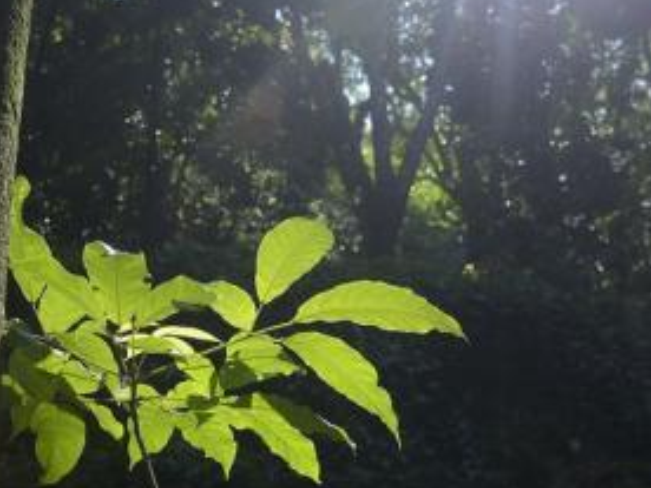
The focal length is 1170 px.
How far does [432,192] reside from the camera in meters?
41.6

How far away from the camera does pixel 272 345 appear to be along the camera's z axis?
5.55 feet

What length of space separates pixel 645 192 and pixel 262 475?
19.8m

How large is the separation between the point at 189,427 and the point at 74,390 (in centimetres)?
20

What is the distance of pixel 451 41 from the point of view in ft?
74.2

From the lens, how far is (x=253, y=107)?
22024 millimetres

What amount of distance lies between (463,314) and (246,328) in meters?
13.8

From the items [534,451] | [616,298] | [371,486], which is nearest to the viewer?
[371,486]

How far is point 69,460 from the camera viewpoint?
179 centimetres

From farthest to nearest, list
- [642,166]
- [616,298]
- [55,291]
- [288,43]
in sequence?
1. [642,166]
2. [288,43]
3. [616,298]
4. [55,291]

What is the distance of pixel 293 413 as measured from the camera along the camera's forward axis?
1751mm

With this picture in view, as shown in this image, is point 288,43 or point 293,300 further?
point 288,43

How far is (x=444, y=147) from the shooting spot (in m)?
31.4

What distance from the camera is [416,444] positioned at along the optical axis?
42.0 feet

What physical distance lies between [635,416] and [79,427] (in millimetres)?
13183

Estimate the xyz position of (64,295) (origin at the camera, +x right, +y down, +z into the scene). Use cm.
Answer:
(-39, 8, 171)

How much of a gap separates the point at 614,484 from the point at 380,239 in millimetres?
15385

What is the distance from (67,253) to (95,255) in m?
14.0

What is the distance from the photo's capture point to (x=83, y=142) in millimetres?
18171

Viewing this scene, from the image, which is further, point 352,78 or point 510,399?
point 352,78

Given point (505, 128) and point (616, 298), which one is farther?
point (505, 128)

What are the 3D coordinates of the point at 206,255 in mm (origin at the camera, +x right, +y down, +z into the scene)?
(-1501, 147, 14719)

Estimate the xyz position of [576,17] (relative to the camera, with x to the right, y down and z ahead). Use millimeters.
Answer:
(4636, -4223, 23068)
